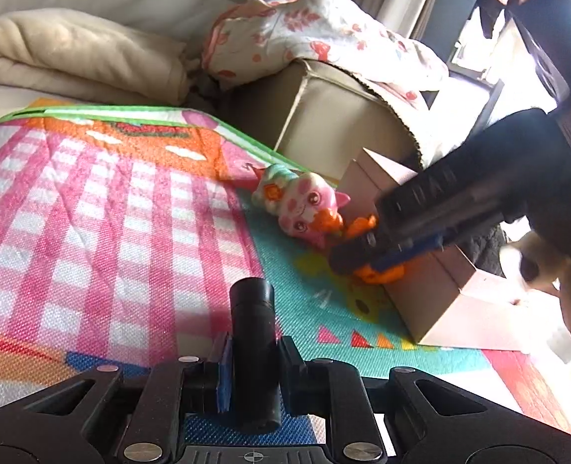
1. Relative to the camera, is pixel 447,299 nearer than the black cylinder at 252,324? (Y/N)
N
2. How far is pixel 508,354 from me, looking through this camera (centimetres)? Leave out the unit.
29.1
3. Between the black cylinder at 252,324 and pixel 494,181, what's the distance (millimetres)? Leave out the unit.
110
